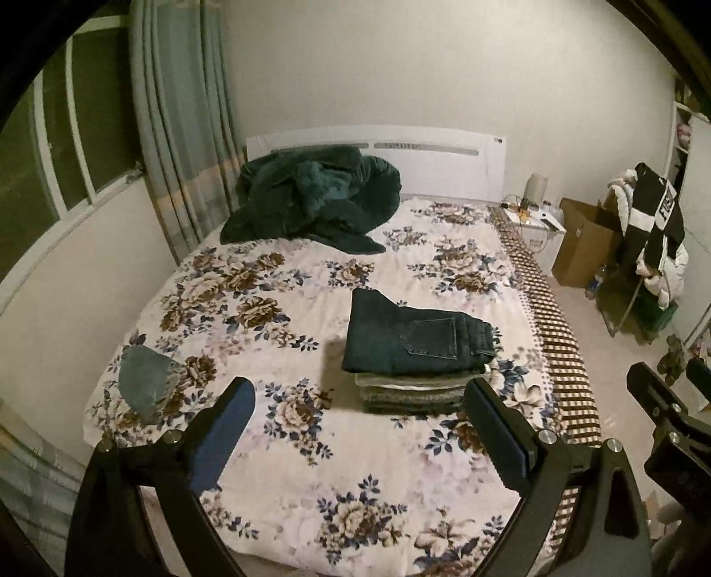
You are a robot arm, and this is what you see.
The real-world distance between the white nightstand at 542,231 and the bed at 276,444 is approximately 1.823m.
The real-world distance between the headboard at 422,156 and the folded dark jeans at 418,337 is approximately 1.406m.
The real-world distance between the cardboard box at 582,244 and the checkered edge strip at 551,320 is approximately 1.130m.
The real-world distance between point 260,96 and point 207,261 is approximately 1.249m.
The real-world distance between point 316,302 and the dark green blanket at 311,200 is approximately 0.505m.
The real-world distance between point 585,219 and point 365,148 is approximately 1.564m.
